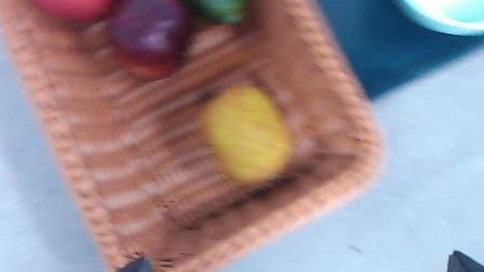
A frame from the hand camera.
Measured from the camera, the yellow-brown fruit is 33.5 cm away.
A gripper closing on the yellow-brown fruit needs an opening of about 5.5 cm.
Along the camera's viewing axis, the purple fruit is 33.6 cm out.
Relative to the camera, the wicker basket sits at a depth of 32.9 cm.
